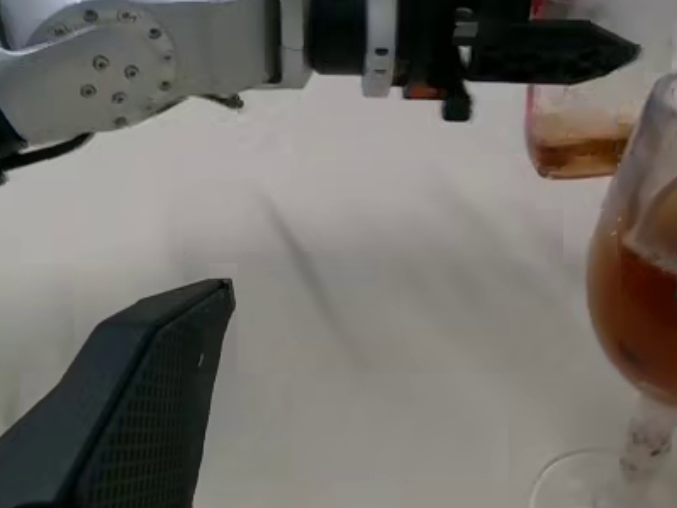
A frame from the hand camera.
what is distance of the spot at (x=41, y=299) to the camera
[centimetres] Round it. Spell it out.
Thirty-seven centimetres.

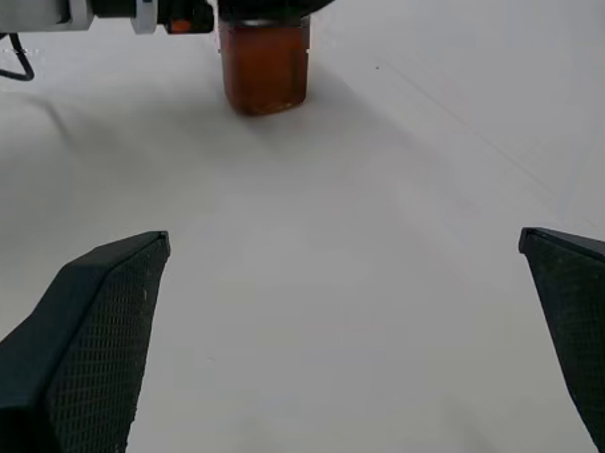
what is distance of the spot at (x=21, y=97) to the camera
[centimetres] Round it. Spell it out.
Thirty-eight centimetres.

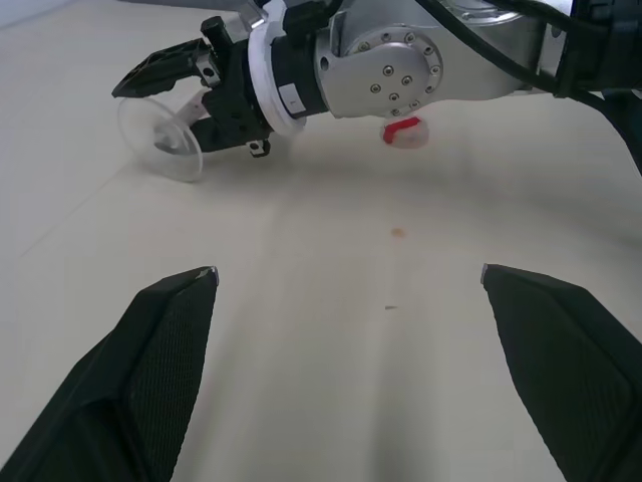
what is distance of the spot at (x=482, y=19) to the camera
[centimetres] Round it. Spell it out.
Nineteen centimetres.

